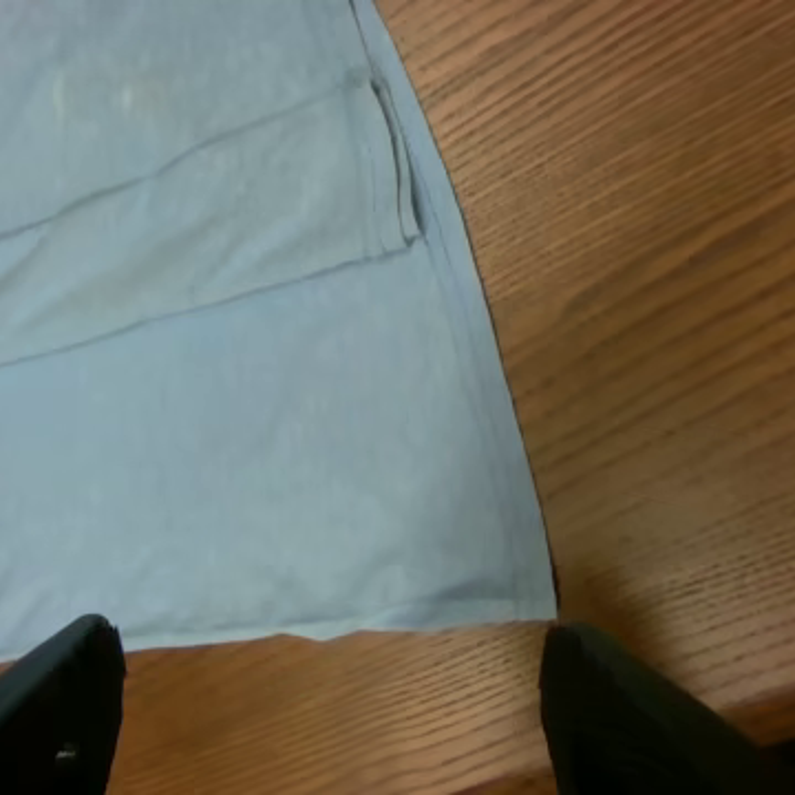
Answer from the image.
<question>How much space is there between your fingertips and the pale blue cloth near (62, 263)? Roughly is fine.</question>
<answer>26cm.</answer>
